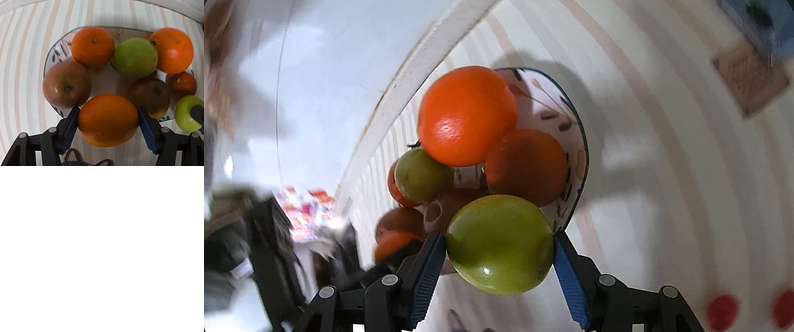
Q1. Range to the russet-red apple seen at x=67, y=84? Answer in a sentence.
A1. The estimated depth of the russet-red apple seen at x=67, y=84 from the camera is 0.110 m.

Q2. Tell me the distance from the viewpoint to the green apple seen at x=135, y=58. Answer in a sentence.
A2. The z-distance from the camera to the green apple seen at x=135, y=58 is 0.119 m.

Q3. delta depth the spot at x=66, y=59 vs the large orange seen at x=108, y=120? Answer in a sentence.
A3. Subtracting the depth of the large orange seen at x=108, y=120 from that of the spot at x=66, y=59 gives 0.092 m.

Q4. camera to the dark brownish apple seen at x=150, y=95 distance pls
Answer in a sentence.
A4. Judging by eye, the dark brownish apple seen at x=150, y=95 is 0.124 m from the camera.

